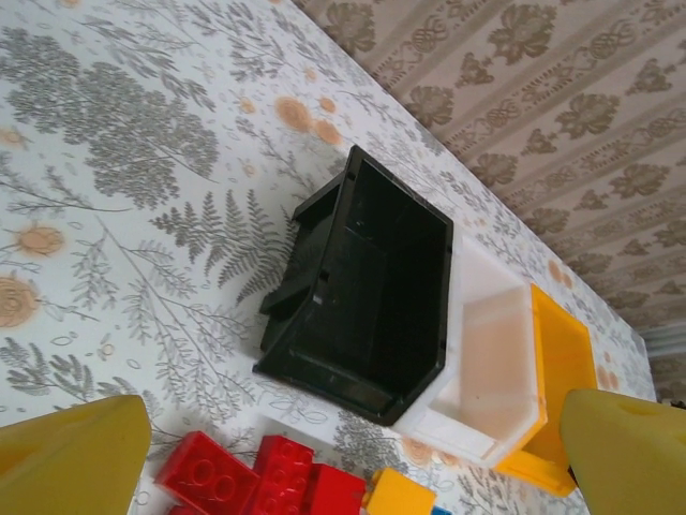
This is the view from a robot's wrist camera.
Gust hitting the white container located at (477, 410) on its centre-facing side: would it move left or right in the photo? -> Right.
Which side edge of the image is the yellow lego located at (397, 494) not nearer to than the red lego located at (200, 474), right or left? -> Left.
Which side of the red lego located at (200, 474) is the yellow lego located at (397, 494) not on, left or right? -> Left.
